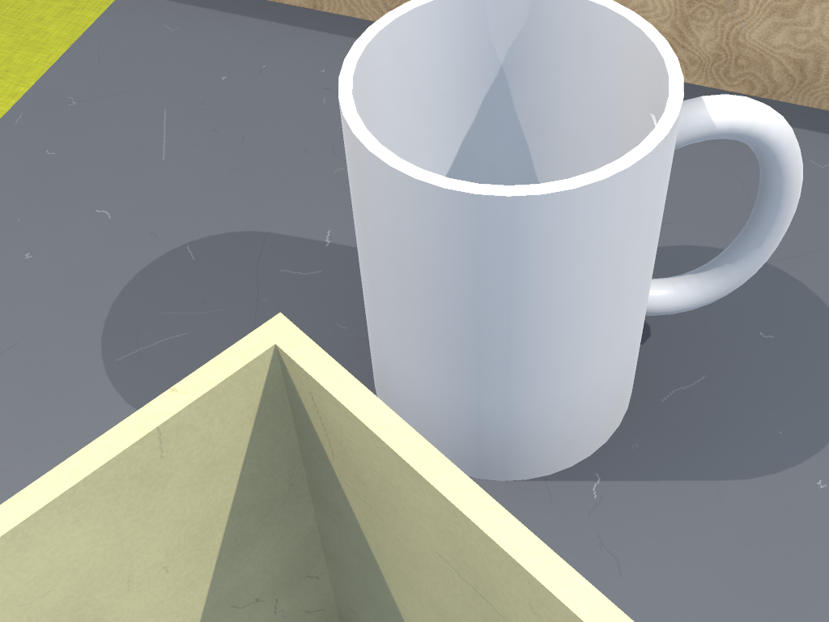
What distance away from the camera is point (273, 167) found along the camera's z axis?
0.372 meters

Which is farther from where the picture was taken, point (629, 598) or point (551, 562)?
point (629, 598)

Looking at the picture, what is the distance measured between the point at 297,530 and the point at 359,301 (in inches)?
5.28

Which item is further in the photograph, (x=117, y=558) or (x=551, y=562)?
(x=117, y=558)

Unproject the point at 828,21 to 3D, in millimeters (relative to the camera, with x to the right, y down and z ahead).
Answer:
(134, -94, 353)

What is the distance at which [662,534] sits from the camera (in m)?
0.275

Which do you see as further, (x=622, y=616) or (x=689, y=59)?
(x=689, y=59)

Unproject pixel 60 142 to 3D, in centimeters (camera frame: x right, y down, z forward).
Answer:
(-12.5, -5.9, 38.6)

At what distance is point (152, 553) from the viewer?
0.175 metres

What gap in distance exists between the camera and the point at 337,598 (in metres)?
0.230

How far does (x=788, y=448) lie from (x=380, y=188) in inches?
5.49

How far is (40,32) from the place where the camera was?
205.6 cm

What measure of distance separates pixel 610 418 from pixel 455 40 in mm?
105

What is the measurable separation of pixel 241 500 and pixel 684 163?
9.06 inches

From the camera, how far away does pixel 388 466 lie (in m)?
0.159

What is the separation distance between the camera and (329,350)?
31.9 cm

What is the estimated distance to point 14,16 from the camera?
2094 mm
